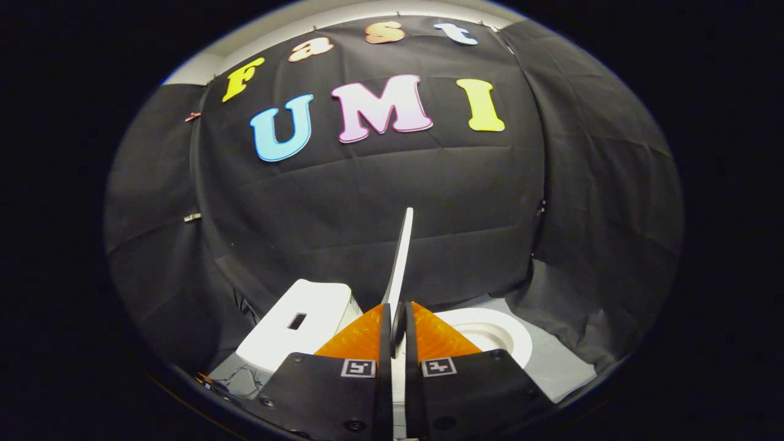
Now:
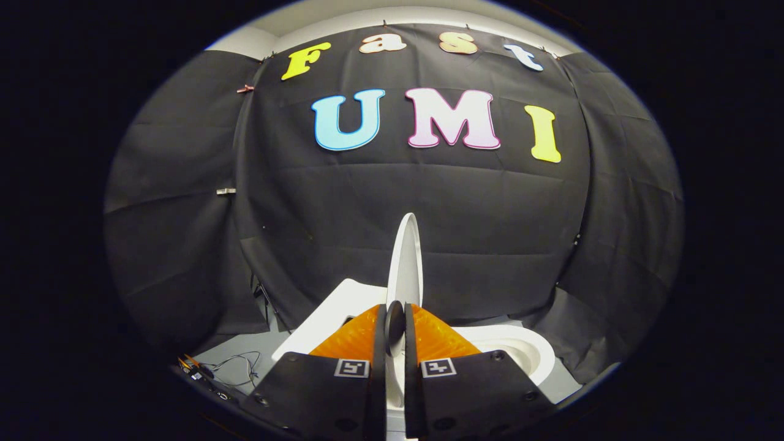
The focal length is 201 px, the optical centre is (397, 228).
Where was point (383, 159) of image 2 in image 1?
[320, 160]
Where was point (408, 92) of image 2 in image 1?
[333, 91]
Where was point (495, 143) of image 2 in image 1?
[426, 123]
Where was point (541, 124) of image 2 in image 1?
[476, 96]
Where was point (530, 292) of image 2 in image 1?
[502, 267]
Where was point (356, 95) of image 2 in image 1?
[287, 104]
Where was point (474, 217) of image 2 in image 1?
[419, 201]
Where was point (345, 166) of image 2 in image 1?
[287, 174]
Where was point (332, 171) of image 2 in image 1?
[277, 181]
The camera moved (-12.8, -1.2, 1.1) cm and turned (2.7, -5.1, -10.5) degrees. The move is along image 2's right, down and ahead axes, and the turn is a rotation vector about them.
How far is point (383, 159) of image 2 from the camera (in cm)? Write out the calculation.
In image 1: (320, 160)
Lens distortion: too large to triangulate
Depth by eye ≈ 70.8 cm
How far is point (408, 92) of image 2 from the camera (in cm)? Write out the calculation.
In image 1: (333, 91)
Lens distortion: too large to triangulate
Depth by eye ≈ 62.0 cm
